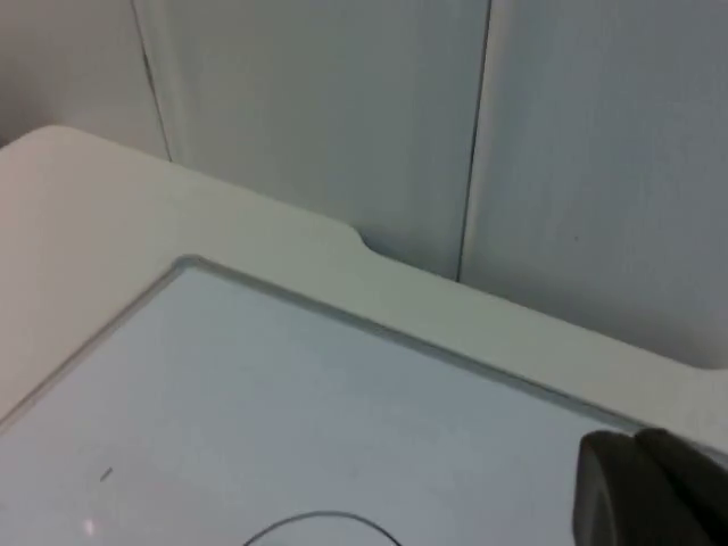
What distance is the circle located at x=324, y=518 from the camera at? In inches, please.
19.8 in

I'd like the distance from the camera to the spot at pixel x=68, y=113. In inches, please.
34.8 in

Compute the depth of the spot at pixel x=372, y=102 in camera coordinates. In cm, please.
64.0 cm

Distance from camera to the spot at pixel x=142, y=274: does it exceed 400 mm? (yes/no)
yes

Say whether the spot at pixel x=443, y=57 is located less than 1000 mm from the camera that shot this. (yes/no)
yes

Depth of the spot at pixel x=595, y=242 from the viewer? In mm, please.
626 mm

